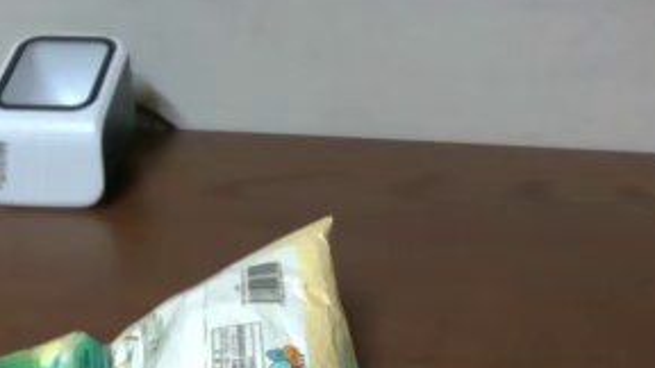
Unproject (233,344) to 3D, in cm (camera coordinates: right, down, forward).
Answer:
(-3.6, 6.2, 28.3)

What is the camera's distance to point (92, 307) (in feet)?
1.33

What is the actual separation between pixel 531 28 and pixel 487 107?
0.07 metres

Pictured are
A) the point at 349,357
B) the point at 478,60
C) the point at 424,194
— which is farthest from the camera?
the point at 478,60

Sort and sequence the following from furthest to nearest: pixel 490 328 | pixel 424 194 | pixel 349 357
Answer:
1. pixel 424 194
2. pixel 490 328
3. pixel 349 357

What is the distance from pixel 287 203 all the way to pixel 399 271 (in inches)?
4.37

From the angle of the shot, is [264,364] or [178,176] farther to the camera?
[178,176]

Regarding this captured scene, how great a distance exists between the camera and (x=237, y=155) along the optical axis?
584mm

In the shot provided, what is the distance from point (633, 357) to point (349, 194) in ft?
0.75

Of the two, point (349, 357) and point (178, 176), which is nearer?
point (349, 357)

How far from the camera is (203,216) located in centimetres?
49.7

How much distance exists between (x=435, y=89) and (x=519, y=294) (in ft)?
0.73

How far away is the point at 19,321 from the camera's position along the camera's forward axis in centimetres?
39.5

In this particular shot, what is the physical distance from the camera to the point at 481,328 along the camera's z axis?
1.273ft

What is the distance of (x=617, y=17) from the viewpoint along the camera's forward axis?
0.55m

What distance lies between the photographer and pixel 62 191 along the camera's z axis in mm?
500

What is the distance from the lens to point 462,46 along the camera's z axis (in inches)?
22.54

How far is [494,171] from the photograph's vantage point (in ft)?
1.83

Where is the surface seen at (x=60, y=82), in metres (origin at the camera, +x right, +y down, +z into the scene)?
(-0.181, -0.068, 0.514)

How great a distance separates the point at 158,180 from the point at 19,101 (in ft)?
0.35

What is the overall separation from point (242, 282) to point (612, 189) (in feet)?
1.09

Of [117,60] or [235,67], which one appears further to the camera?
[235,67]

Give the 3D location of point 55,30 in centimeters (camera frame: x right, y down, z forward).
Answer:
(-21.5, -12.1, 60.5)
